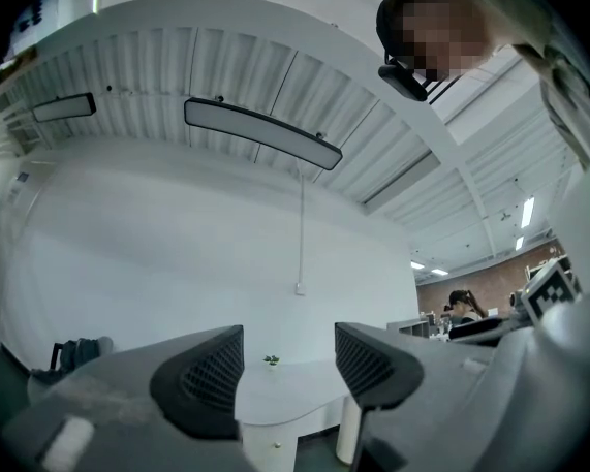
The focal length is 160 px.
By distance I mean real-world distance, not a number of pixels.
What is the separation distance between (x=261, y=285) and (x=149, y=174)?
140.3 cm

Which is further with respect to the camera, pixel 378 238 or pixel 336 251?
pixel 378 238

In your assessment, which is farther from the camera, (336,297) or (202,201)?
(336,297)

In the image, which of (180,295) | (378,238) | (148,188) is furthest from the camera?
(378,238)

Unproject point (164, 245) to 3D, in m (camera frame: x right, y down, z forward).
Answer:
(-0.918, 0.055, 0.900)

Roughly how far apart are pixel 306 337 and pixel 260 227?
954 millimetres

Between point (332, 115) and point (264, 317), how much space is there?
5.479ft

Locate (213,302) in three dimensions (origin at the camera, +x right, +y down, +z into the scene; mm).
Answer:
(-540, 436, 903)

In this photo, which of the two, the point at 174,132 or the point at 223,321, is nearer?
the point at 223,321

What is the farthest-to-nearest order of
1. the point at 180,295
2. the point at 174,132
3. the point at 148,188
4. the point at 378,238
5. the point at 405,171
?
the point at 378,238
the point at 405,171
the point at 174,132
the point at 148,188
the point at 180,295

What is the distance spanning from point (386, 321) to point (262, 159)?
88.33 inches

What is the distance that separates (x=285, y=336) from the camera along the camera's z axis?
1.001 metres

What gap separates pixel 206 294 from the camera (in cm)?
90.1

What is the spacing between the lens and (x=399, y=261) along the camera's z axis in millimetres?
2021

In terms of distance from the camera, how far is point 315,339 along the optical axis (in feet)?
3.545

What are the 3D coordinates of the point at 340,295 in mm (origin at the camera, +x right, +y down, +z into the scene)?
(420, 546, 1344)

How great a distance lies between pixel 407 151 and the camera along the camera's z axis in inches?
51.34

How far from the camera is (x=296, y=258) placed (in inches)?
51.44

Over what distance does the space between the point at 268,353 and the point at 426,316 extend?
2.503 m

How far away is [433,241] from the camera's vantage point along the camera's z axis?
2.954m

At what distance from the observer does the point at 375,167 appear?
155.7cm

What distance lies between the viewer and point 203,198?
1166 millimetres

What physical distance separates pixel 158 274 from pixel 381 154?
2.172 metres
